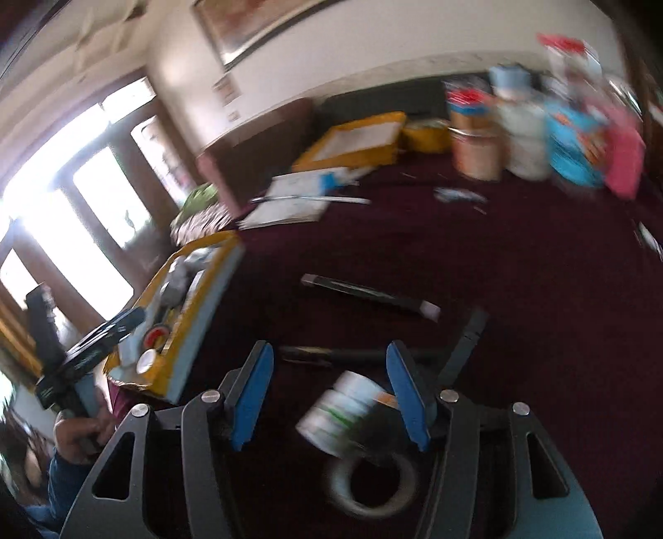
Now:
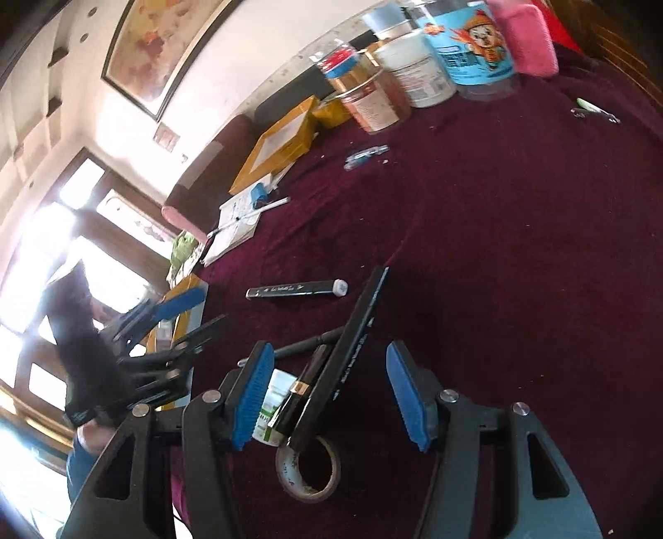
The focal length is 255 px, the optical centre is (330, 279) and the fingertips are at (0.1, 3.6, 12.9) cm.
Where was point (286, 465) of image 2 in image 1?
[336, 477]
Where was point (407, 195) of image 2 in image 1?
[502, 251]
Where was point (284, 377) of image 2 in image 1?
[364, 384]
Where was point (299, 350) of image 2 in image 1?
[376, 359]
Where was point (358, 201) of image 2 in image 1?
[450, 236]
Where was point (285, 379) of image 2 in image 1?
[366, 387]
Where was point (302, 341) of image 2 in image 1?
[379, 350]
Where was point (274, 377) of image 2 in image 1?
[355, 382]
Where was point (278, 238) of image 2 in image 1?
[350, 235]
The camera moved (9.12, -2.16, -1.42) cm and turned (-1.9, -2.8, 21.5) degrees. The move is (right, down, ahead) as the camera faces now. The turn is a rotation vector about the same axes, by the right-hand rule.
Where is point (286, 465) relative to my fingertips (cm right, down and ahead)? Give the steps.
Same point in image 1: (336, 477)
Lens distortion: too large to triangulate
Estimated depth: about 14.8 cm
Right of the camera: about -3.2 cm
Down from the camera: about 13.7 cm
From the fingertips = (right, down, depth) - fingertips = (-3.2, 13.7, 14.8) - (0.1, 3.6, 12.9) = (-3.3, 10.1, 1.9) cm
Between the fingers? no
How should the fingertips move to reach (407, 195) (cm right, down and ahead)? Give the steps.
Same point in image 1: (502, 251)
Lens distortion: too large to triangulate
Estimated depth: about 22.8 cm
Right of the camera: about 7.3 cm
Down from the camera: about -8.0 cm
From the fingertips = (right, down, depth) - fingertips = (7.3, -8.0, 22.8) - (0.1, 3.6, 12.9) = (7.2, -11.6, 9.9) cm
Between the fingers? no
